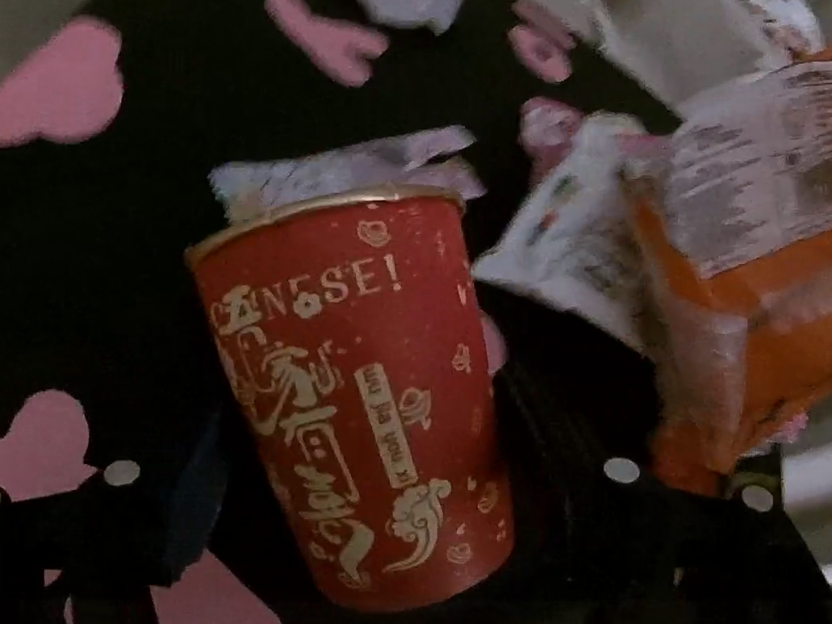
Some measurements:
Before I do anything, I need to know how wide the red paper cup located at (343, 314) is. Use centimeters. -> 5.0
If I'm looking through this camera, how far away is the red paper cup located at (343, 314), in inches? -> 3.4
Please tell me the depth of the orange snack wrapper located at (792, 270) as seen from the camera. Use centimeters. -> 9.6
